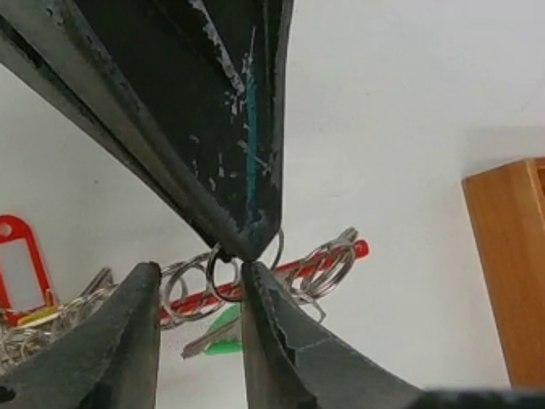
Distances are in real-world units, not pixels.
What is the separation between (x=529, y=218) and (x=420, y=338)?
9.1 cm

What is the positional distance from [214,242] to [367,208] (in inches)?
9.40

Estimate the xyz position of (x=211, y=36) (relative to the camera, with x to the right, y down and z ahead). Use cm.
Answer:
(-1.1, -3.1, 11.5)

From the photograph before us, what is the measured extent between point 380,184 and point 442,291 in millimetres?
72

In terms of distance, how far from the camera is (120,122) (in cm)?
10.9

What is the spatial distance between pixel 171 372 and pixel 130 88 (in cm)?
19.9

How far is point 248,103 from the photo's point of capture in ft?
0.42

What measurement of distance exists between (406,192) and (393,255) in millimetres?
41

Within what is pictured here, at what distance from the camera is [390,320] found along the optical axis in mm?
355

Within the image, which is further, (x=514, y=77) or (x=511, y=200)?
(x=514, y=77)

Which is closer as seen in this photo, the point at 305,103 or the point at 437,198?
the point at 305,103

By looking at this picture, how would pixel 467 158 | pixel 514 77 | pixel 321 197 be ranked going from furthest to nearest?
pixel 514 77 > pixel 467 158 > pixel 321 197

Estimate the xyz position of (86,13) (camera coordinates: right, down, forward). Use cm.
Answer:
(-3.0, -3.1, 9.9)

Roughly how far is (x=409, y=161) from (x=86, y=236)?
0.674 ft

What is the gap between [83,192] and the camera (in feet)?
0.92

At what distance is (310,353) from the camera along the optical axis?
92mm

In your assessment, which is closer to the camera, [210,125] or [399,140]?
[210,125]

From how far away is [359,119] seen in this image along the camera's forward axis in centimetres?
37.8

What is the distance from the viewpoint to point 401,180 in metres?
0.38

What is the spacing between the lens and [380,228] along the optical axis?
0.37 m

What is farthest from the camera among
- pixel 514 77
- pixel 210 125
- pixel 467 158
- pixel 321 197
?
pixel 514 77

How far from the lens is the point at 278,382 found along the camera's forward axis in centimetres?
8.3

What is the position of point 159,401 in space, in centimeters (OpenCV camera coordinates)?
(-5.0, 8.7, 27.6)
